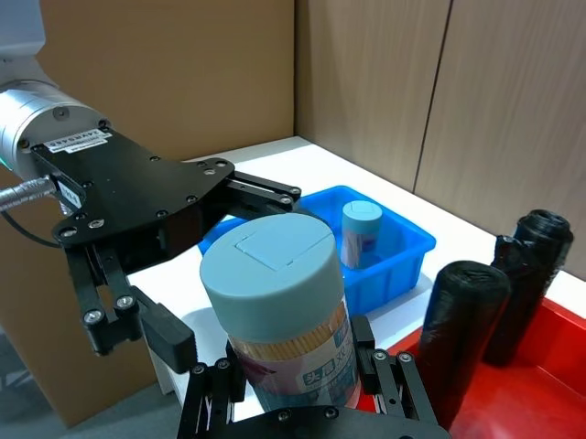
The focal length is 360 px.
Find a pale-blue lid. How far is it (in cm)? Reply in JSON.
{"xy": [271, 276], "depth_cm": 10.8}
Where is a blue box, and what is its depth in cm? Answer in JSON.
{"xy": [371, 287], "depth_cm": 39.7}
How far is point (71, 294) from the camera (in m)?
0.777
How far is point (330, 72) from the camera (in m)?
0.763
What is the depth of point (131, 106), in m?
0.687
